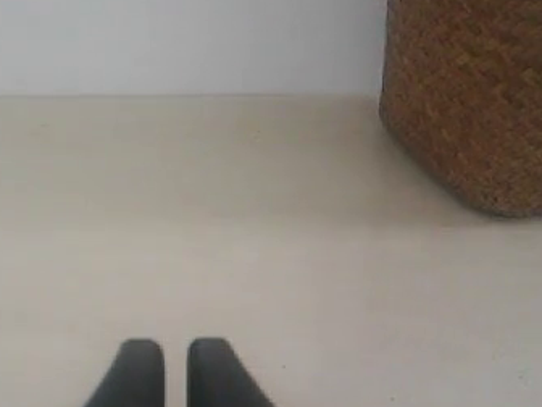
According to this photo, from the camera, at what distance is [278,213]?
1.737 ft

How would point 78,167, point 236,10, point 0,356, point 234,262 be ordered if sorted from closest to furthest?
1. point 0,356
2. point 234,262
3. point 78,167
4. point 236,10

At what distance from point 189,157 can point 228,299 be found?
0.176m

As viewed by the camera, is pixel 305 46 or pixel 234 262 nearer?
pixel 234 262

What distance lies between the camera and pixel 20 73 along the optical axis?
0.665m

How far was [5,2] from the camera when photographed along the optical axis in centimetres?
63.1

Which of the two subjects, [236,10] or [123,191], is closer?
[123,191]

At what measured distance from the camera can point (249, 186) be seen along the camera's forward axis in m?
0.559

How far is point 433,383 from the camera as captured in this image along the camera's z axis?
0.400m

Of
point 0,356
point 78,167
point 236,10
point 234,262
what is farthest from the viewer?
point 236,10

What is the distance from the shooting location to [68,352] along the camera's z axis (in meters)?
0.397

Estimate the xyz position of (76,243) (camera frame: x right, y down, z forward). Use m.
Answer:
(-0.121, 0.025, 0.484)

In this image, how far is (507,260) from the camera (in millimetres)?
499

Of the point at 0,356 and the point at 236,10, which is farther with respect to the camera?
the point at 236,10

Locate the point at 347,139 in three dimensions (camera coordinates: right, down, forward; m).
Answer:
(0.059, -0.050, 0.634)

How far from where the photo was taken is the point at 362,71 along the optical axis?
70.6 centimetres

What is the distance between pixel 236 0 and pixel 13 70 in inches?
7.81

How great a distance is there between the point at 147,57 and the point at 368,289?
12.45 inches

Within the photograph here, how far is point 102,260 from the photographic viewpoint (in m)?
0.469

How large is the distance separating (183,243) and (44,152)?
0.162m

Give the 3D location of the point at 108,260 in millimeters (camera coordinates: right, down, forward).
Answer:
(-97, 35, 470)

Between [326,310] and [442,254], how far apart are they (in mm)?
97

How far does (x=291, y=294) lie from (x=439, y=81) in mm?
179
